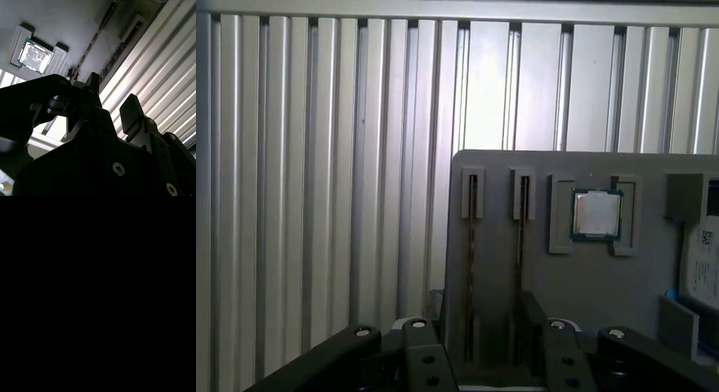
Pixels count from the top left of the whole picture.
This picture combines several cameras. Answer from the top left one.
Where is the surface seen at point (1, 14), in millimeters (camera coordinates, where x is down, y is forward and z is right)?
(-100, 196, -115)

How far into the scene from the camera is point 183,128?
12.21 inches

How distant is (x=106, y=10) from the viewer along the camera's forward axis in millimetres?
196

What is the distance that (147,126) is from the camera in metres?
0.108

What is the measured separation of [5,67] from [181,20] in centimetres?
25.0

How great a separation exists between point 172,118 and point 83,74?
0.186m

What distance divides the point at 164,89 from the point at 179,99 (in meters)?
0.037

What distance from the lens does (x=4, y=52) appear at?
21.9cm

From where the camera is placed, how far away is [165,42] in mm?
224

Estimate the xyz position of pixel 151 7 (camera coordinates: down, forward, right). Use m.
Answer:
(-0.113, 0.197, 0.066)

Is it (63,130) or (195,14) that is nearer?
(195,14)

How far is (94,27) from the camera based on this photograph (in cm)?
20.6

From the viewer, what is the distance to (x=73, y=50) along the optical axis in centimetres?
22.0

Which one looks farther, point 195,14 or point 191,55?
point 191,55

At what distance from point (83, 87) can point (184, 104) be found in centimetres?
23.0

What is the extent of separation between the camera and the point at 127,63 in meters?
0.238

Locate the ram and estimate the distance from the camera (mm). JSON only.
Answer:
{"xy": [92, 45], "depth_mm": 214}

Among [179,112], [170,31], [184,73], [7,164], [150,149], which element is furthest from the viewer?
[179,112]
